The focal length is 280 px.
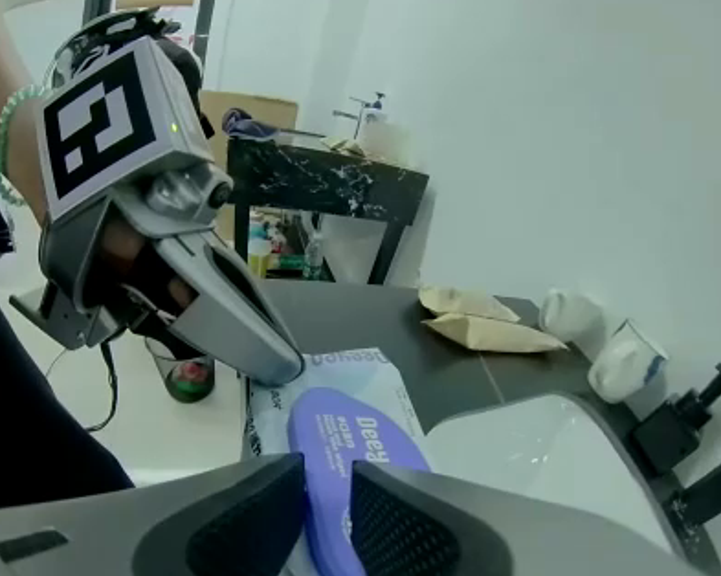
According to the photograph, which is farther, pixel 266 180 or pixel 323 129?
pixel 323 129

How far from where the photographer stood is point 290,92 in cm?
155.3

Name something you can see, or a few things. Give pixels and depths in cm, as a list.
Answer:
- purple lid [351, 444]: 12.9 cm

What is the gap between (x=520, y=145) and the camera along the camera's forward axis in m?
0.483

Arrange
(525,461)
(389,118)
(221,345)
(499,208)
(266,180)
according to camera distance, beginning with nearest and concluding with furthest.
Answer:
(221,345), (525,461), (499,208), (266,180), (389,118)

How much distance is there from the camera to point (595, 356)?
1.124 feet

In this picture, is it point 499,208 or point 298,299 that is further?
point 499,208

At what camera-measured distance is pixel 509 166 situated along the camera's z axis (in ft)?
1.667

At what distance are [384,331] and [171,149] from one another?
0.232 m

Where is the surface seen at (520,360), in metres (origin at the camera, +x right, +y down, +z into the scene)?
(0.192, 0.082, 0.302)

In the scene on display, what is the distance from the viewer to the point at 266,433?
0.419 ft

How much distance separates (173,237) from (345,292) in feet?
0.702

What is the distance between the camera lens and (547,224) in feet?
1.439

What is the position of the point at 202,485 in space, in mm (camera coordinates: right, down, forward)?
(-50, 62, 66)

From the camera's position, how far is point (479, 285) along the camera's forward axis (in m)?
0.578

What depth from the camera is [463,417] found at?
211mm

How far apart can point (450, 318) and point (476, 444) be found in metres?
0.122

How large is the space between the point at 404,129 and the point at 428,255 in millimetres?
431
